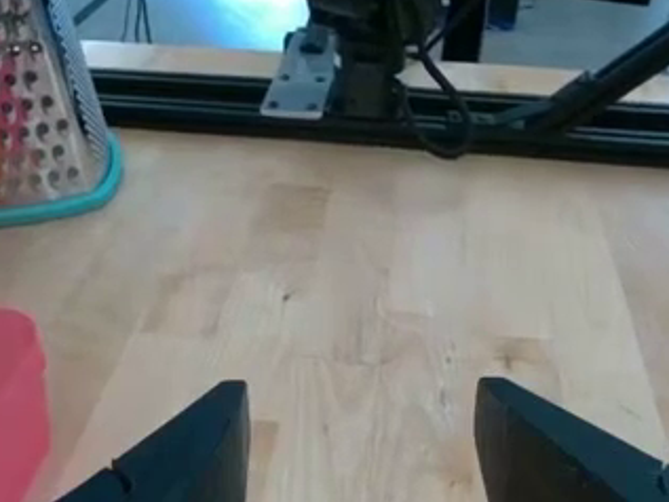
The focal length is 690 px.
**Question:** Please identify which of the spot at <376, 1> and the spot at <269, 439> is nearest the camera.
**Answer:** the spot at <269, 439>

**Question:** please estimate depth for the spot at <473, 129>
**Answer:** 53.7 centimetres

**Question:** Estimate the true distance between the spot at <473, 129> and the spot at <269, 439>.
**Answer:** 31.3 centimetres

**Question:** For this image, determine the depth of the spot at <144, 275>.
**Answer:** 42.0 centimetres

